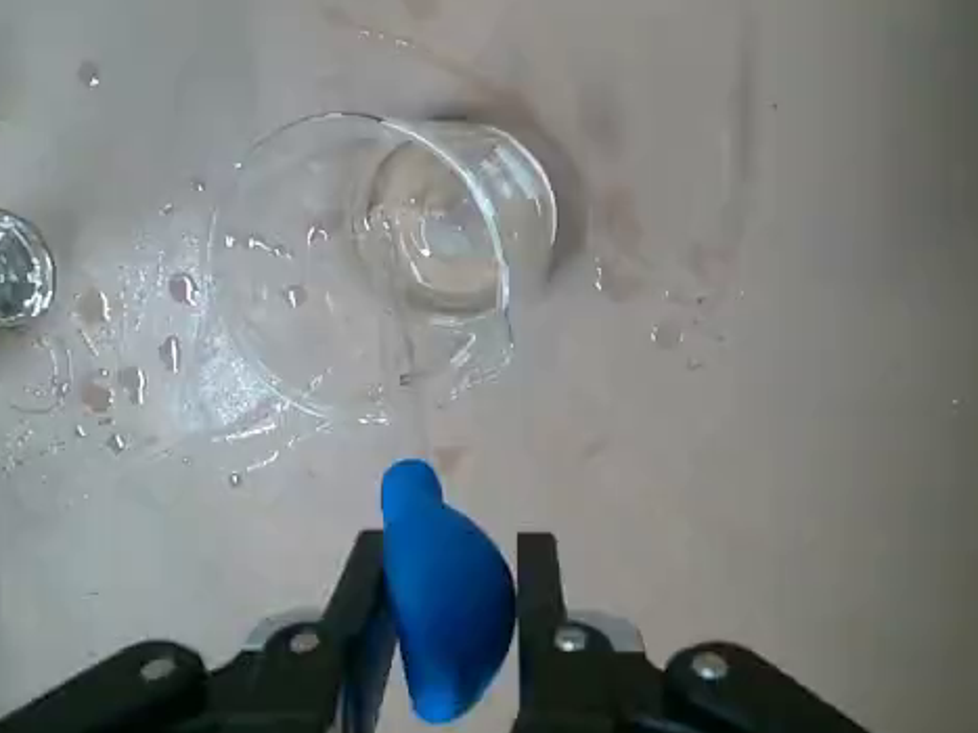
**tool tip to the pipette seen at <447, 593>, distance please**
~2 cm

